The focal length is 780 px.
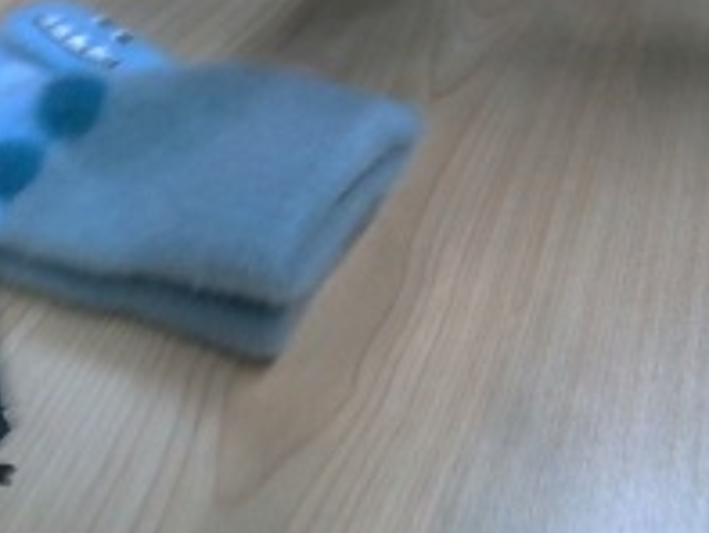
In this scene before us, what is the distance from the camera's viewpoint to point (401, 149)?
18.6 centimetres

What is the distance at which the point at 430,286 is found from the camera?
0.170 metres

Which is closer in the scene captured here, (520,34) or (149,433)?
(149,433)

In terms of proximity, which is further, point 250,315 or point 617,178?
point 617,178

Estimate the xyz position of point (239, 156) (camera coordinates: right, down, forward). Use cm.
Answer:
(-2.4, -2.2, 15.7)

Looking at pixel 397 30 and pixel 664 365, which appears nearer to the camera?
pixel 664 365

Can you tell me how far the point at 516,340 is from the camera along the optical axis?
0.163 meters

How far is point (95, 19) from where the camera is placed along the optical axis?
202mm

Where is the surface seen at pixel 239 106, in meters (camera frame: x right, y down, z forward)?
(-0.025, -0.035, 0.167)

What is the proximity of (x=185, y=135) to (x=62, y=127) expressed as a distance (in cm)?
2.9

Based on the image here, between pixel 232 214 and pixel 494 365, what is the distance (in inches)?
2.37

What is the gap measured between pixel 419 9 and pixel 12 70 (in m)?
0.123

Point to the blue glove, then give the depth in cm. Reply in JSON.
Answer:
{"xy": [124, 178], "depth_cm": 15.7}

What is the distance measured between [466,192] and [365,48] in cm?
6.2

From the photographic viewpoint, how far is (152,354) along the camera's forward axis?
151 mm

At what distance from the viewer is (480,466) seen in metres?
0.144

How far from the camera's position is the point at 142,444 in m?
0.138

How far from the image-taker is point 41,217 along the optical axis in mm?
152
